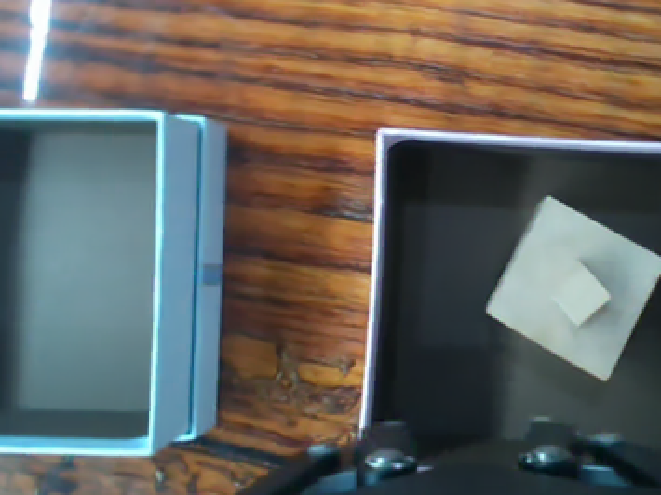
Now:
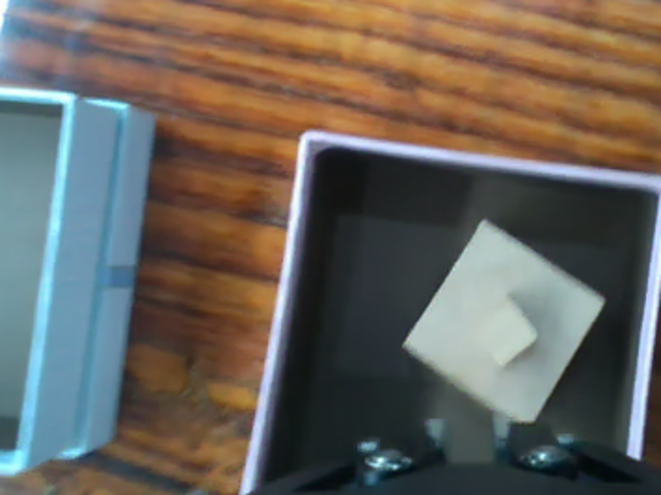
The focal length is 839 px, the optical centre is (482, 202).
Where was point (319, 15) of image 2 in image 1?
[368, 20]
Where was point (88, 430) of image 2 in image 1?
[196, 416]
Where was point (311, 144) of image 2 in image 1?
[387, 139]
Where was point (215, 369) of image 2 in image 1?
[303, 353]
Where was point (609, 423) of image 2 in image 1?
out of view
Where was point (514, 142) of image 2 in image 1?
[562, 122]
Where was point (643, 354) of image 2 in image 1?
out of view
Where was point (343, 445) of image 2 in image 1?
[428, 414]
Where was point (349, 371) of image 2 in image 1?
[427, 346]
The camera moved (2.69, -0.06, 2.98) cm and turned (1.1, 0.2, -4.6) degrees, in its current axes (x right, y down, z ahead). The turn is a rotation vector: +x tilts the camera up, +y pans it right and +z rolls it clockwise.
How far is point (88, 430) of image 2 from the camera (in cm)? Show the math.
Match in image 1: (196, 416)
Lens distortion: small
With the camera's turn undone = (196, 416) rotated by (-1.1, -0.2, 4.6) degrees = (174, 410)
Disparity in x = 174 - 88 = 86 px
Pixels from centre = 174 - 482 = -308 px
Depth = (focal length × move right - pixels from centre × move ahead) / disparity = (839 × 2.69 - (-308) × 2.98) / 86 = (2256.91 - (-917.84)) / 86 = 3174.75 / 86 = 36.9 cm
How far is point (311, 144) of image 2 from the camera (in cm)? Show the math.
Match in image 1: (387, 139)
Lens distortion: small
With the camera's turn undone = (387, 139) rotated by (-1.1, -0.2, 4.6) degrees = (389, 148)
Disparity in x = 389 - 311 = 78 px
Pixels from centre = 389 - 482 = -93 px
Depth = (focal length × move right - pixels from centre × move ahead) / disparity = (839 × 2.69 - (-93) × 2.98) / 78 = (2256.91 - (-277.14)) / 78 = 2534.05 / 78 = 32.5 cm
